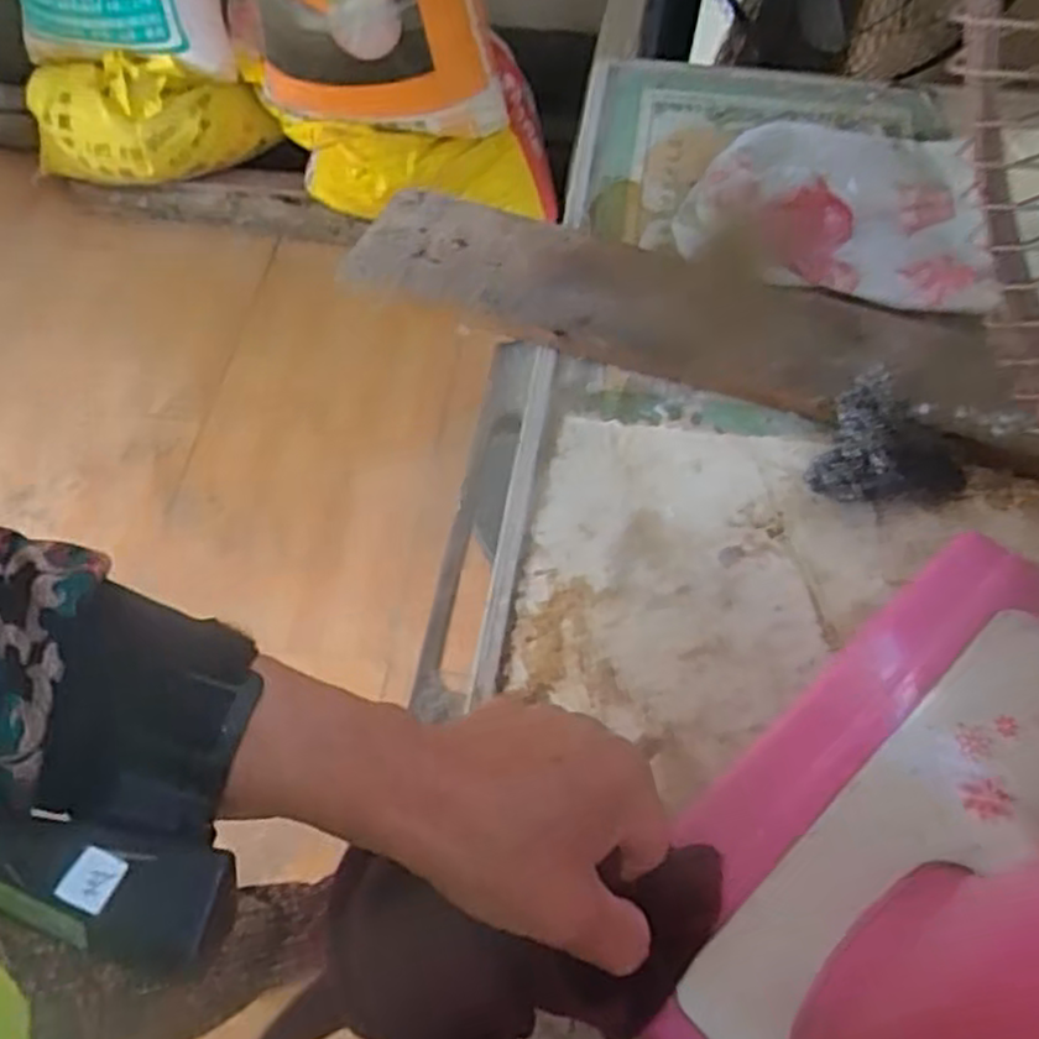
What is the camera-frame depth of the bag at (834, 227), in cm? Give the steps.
Edges: (671, 221), (993, 271)
True size across the line of sight ≈ 21.6 cm
Size in pixels = √((993 - 671)² + (271 - 221)²) = 326 px
Focal length ≈ 900 px
Distance = focal length · true size / size in pixels = 900 · 21.6 / 326 = 59.6 cm
